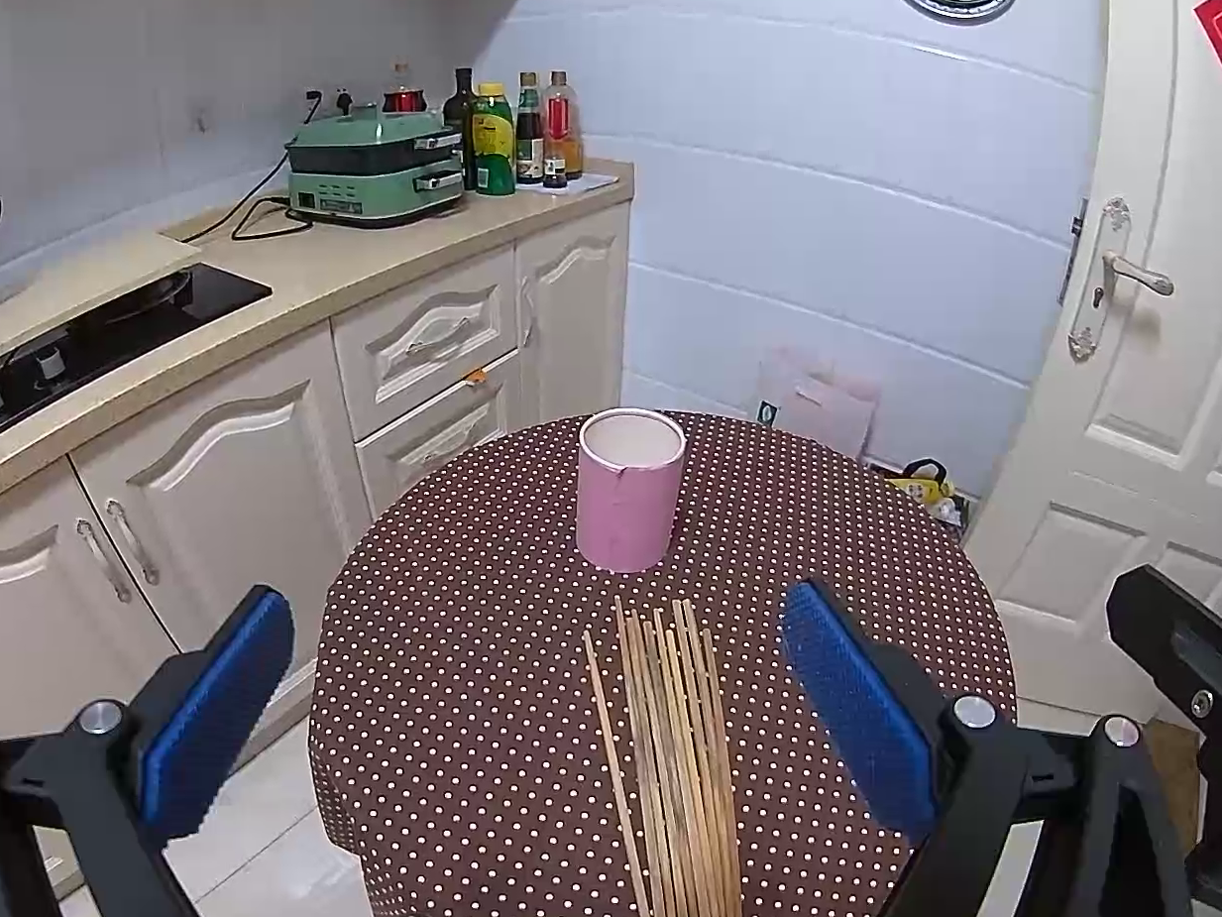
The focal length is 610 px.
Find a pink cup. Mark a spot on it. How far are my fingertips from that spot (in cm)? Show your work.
Where the fingertips would meet: at (536, 578), depth: about 13.1 cm
Pink cup: at (635, 520), depth: about 44.2 cm
Ahead = object depth - fingertip depth = 44.2 - 13.1 = 31.1 cm
Right of the fingertips: about 7.2 cm
Down from the fingertips: about 4.1 cm
Straight-line distance = sqrt(ahead^2 + right^2 + down^2) = sqrt(31.1^2 + 7.2^2 + 4.1^2) = 32.2 cm
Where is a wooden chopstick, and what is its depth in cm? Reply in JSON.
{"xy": [609, 740], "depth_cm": 33.5}
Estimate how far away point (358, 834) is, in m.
0.292
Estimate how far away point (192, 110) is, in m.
0.961
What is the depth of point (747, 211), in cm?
114.7
